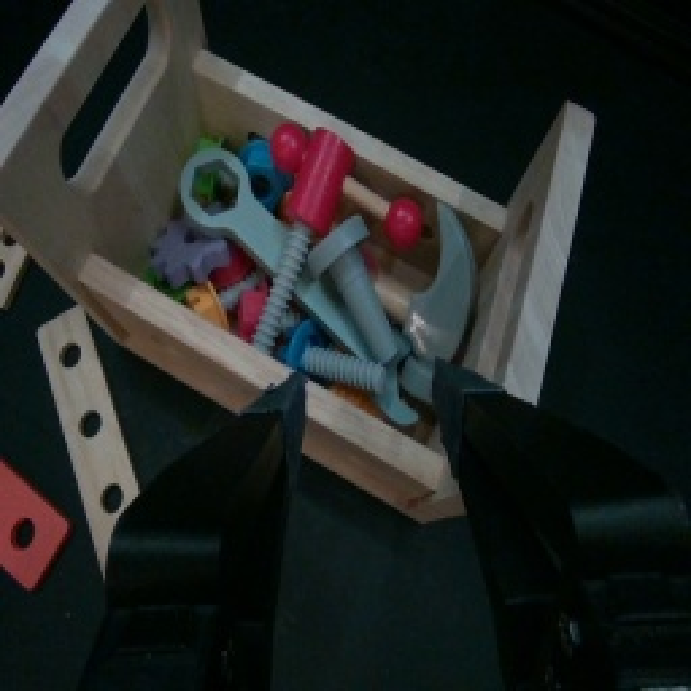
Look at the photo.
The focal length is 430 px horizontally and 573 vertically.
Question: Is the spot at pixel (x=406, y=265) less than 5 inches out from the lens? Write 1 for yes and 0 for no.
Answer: 0

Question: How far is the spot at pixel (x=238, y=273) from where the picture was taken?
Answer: The camera is 24.3 centimeters from the spot at pixel (x=238, y=273).

